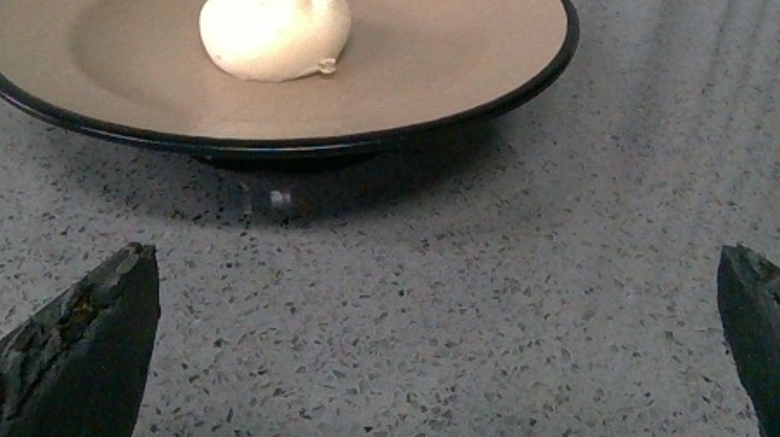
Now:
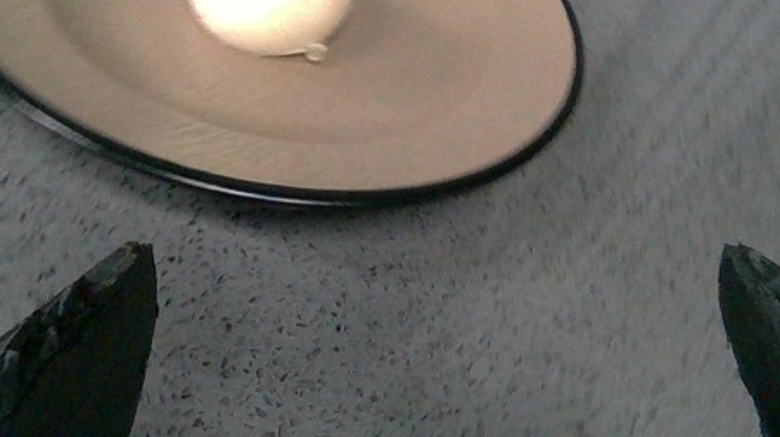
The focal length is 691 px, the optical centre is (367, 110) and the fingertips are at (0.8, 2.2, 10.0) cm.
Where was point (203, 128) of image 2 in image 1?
[233, 123]
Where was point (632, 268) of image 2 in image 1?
[685, 197]
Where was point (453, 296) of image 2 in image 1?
[510, 248]
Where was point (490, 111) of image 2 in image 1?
[496, 71]
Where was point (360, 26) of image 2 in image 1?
[365, 45]
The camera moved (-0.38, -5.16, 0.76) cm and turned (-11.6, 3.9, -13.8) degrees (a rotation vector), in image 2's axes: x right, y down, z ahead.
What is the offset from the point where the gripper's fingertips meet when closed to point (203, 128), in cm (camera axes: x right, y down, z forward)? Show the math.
In image 1: (233, 123)
Lens distortion: small
Without the rotation = (233, 123) rotated by (11.6, -3.9, 13.8) degrees = (198, -58)
Disparity in y = -58 - 128 = -186 px
Pixels from centre = -58 - 110 = -168 px
Depth = (focal length · move down - pixels from centre · move ahead) / disparity = (691 · (-5.16) - (-168) · 0.76) / (-186) = (-3565.56 - (-127.68)) / (-186) = -3437.88 / (-186) = 18.5 cm
Right of the camera = (x - centre x) · depth / focal length = (203 - 367) · 18.5 / 691 = -4.4 cm
Down from the camera = (y - centre y) · depth / focal length = (128 - 110) · 18.5 / 691 = 0.5 cm
From the fingertips = (right, down, depth) - fingertips = (-4.4, 0.5, 18.5) - (0.8, 2.2, 10.0) = (-5.2, -1.7, 8.5) cm
Would closing now pinch that exact spot? no
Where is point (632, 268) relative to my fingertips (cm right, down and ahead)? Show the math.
In image 1: (685, 197)
Lens distortion: small
Without the rotation = (685, 197) rotated by (11.6, -3.9, 13.8) degrees = (614, 122)
Disparity in y = 122 - 268 = -146 px
Pixels from centre = 122 - 110 = 12 px
Depth = (focal length · move down - pixels from centre · move ahead) / disparity = (691 · (-5.16) - 12 · 0.76) / (-146) = (-3565.56 - 9.12) / (-146) = -3574.68 / (-146) = 24.5 cm
Right of the camera = (x - centre x) · depth / focal length = (632 - 367) · 24.5 / 691 = 9.4 cm
Down from the camera = (y - centre y) · depth / focal length = (268 - 110) · 24.5 / 691 = 5.6 cm
From the fingertips = (right, down, depth) - fingertips = (9.4, 5.6, 24.5) - (0.8, 2.2, 10.0) = (8.6, 3.4, 14.5) cm
Would closing now pinch that exact spot? no
